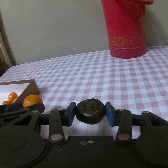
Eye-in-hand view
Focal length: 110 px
Input: I'm curious how wide the dark fruit seen at (x=90, y=112) is. I need it in inches. Just the number.
Output: 1.4
Input: depth of the dark fruit seen at (x=90, y=112)
I need it in inches. Just the number.
Output: 4.8
